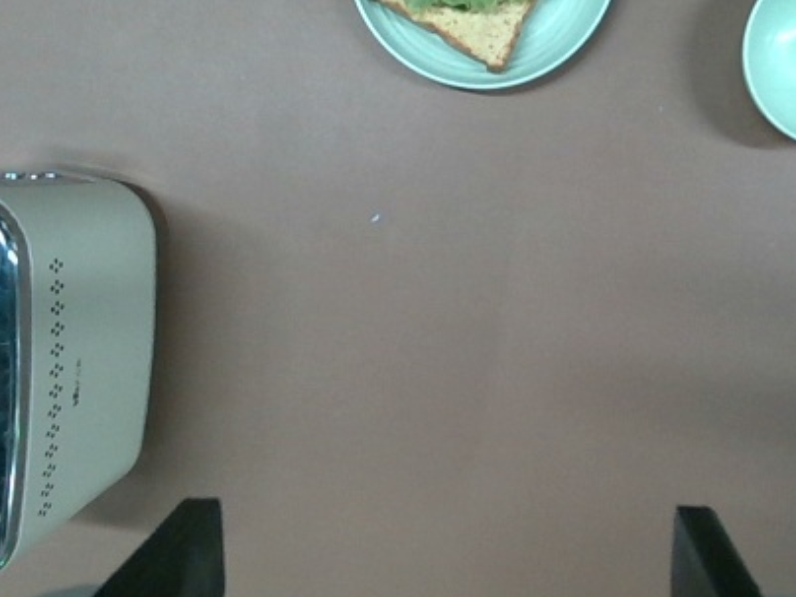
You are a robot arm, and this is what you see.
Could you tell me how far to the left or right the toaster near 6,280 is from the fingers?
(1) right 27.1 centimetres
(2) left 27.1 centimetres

2

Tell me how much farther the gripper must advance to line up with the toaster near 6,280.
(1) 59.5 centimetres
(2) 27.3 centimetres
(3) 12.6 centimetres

2

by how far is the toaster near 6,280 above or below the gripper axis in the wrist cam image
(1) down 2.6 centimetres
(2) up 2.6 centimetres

2

